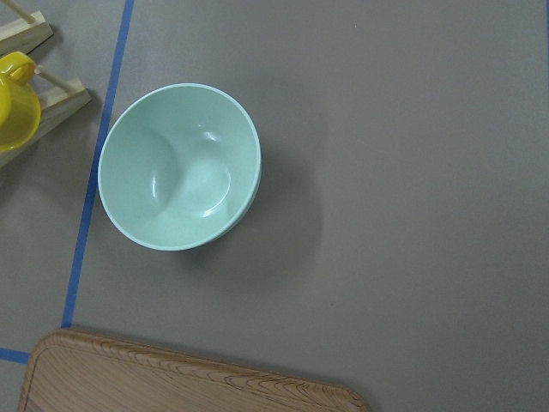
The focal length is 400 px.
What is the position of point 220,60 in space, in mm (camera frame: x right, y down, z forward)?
(-52, -143, 386)

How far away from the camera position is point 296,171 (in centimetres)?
34.8

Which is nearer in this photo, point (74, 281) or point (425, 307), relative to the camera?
point (425, 307)

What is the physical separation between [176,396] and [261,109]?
254 millimetres

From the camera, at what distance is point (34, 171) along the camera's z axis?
0.403 metres

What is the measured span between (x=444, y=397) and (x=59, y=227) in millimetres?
364

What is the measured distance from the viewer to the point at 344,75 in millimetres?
357

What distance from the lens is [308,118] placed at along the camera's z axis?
0.355m

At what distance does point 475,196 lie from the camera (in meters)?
0.313

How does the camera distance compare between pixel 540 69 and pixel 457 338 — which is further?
pixel 540 69

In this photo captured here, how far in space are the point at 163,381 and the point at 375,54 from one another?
33.1cm

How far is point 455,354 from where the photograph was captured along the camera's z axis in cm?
29.3

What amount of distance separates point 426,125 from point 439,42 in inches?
3.06

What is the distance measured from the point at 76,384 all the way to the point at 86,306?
0.211 feet

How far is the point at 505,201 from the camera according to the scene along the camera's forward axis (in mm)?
308

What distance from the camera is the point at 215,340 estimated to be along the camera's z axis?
33.1cm

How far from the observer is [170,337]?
1.113ft

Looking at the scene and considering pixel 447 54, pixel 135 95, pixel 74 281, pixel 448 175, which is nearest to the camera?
pixel 448 175

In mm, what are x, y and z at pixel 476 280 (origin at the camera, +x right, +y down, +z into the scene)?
(152, 54, 301)

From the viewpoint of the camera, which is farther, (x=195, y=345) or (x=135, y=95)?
(x=135, y=95)

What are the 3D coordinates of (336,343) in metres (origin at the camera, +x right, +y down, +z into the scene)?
(0.048, 0.106, 0.312)

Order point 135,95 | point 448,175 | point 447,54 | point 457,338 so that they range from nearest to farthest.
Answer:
1. point 457,338
2. point 448,175
3. point 447,54
4. point 135,95

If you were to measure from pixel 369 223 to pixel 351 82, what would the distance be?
12.7cm
